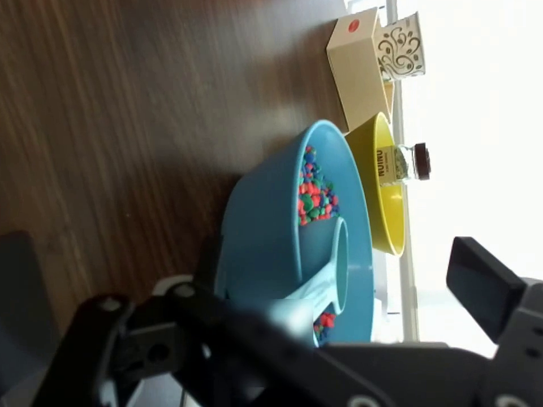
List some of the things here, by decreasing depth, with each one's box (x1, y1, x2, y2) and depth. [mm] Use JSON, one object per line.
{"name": "beige cardboard box", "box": [326, 8, 393, 131], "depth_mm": 577}
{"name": "white patterned cup", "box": [374, 12, 425, 80], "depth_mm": 533}
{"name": "glass spice jar", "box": [376, 143, 430, 186], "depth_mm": 462}
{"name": "yellow bowl", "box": [346, 113, 404, 256], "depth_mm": 424}
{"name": "blue bowl", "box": [215, 120, 374, 342], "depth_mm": 223}
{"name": "light blue scoop", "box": [270, 218, 348, 335], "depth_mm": 218}

